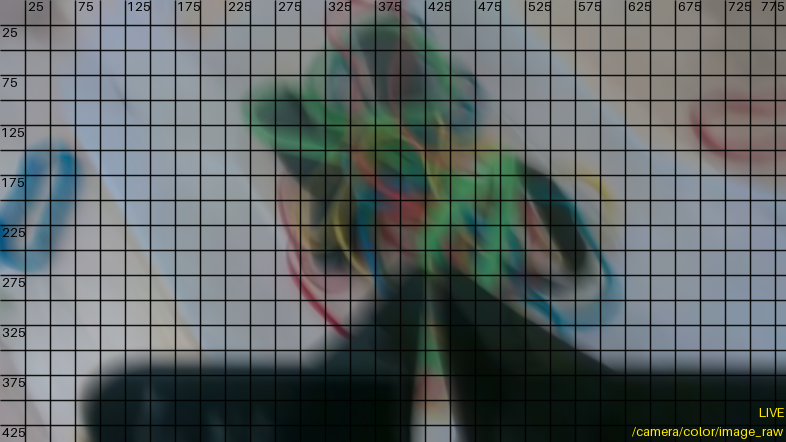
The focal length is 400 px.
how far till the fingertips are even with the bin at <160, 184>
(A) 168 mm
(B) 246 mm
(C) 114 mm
(C) 114 mm
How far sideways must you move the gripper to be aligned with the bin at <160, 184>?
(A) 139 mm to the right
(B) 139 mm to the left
(B) 139 mm to the left
